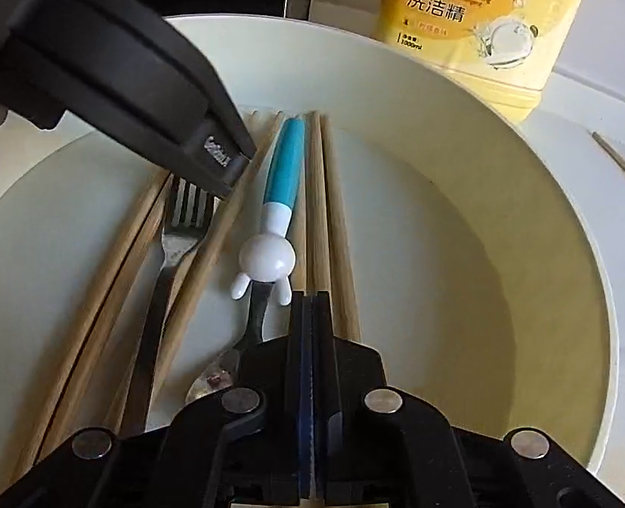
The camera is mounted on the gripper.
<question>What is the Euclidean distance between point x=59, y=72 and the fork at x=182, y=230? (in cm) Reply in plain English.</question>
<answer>15.3 centimetres</answer>
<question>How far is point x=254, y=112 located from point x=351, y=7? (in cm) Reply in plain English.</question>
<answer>17.7 centimetres or so.</answer>
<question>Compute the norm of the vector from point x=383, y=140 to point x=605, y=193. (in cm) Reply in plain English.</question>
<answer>Approximately 19.7 centimetres.</answer>
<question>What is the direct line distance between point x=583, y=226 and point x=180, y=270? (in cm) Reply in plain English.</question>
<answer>Around 16.9 centimetres.</answer>
